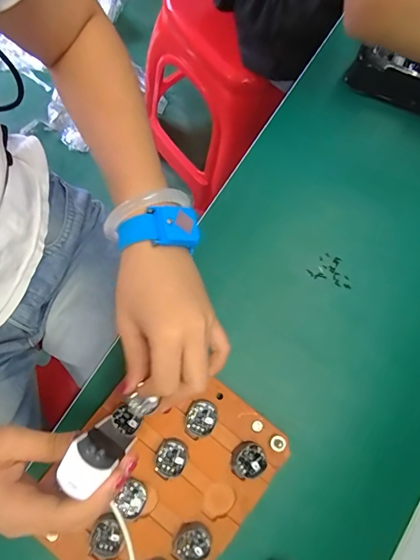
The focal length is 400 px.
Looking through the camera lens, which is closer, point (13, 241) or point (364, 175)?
point (13, 241)

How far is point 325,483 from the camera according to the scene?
14.34 inches

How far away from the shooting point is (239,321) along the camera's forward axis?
0.391 metres

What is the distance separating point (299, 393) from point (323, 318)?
7.4 centimetres

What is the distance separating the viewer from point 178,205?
288 mm

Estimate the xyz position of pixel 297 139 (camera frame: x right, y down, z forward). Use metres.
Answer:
(0.093, -0.151, 0.445)

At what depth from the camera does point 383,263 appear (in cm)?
41.9

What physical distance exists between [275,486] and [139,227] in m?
0.257

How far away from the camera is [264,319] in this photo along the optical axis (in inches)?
15.44

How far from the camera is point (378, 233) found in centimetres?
42.7

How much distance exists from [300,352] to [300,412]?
2.18 inches

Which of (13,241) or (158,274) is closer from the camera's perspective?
(158,274)

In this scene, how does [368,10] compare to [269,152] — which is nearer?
[368,10]

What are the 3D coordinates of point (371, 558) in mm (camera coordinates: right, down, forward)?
(130, 226, 334)

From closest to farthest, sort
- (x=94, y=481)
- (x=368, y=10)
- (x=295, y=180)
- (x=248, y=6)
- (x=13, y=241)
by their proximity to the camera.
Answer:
(x=94, y=481) → (x=368, y=10) → (x=13, y=241) → (x=295, y=180) → (x=248, y=6)

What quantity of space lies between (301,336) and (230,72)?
0.545 metres

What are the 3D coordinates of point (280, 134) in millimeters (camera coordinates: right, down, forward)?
(75, -157, 443)

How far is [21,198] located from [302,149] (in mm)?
303

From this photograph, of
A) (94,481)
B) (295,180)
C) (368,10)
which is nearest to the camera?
(94,481)

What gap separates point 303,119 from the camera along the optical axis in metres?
0.445

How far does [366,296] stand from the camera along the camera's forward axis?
15.92 inches

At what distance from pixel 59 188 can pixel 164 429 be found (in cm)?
30.6

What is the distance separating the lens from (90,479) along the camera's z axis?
0.212 metres
